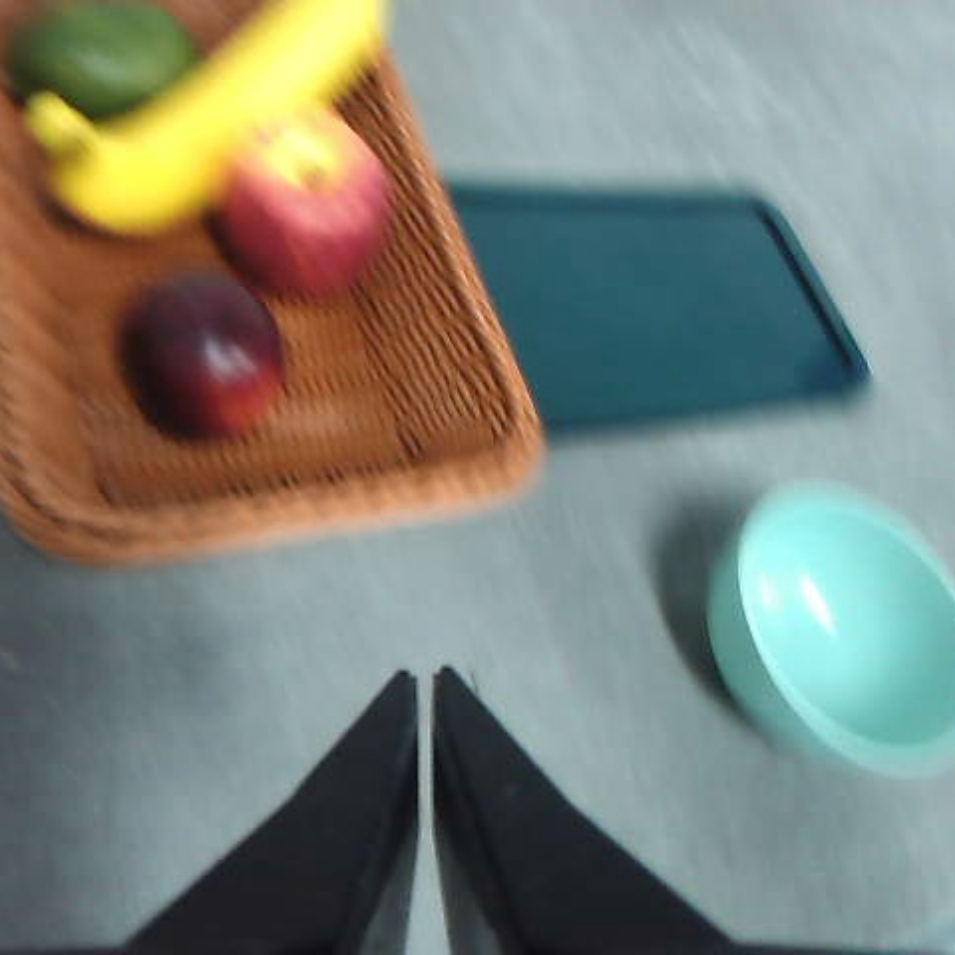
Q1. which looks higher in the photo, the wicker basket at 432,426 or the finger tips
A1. the wicker basket at 432,426

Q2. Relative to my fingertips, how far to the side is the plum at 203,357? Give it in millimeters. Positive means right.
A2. -79

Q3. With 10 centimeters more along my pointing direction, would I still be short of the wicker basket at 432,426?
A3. yes

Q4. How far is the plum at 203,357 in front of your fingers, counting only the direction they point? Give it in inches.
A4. 8.1

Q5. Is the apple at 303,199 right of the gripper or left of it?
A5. left

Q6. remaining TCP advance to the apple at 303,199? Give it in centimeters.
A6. 26.6

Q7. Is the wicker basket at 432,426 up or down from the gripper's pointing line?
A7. down

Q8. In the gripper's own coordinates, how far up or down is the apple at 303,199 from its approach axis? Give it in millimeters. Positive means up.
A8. 49

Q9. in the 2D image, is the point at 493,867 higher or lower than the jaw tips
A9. lower

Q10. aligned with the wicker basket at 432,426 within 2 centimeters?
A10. no

